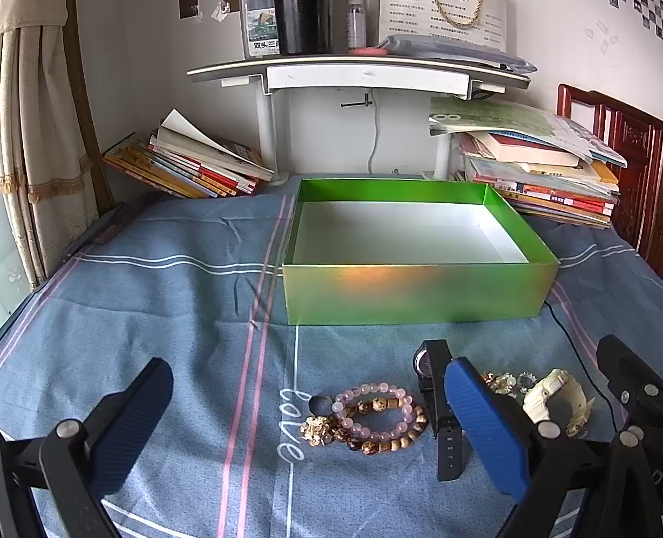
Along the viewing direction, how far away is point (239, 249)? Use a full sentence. From where the picture was taken, point (239, 249) is about 43.0 cm away.
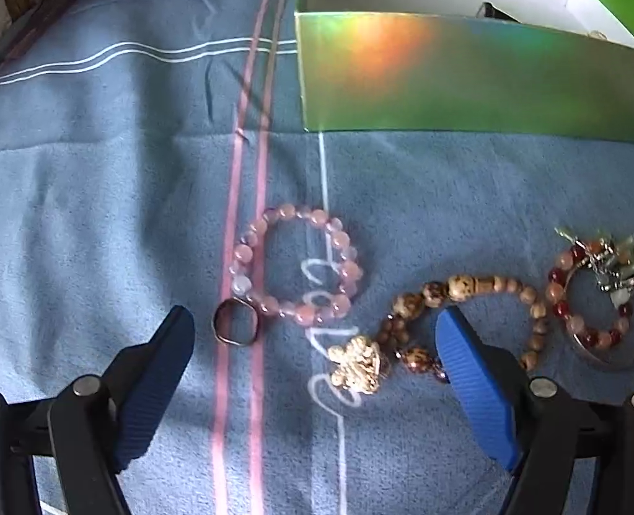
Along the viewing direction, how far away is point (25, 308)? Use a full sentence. From where the picture was taken, point (25, 308) is about 15.6 cm away.
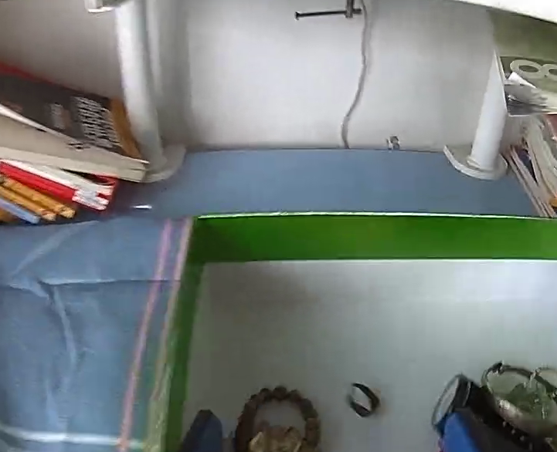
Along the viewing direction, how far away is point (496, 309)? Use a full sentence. From where the picture was taken, point (496, 309) is about 29.2 cm away.
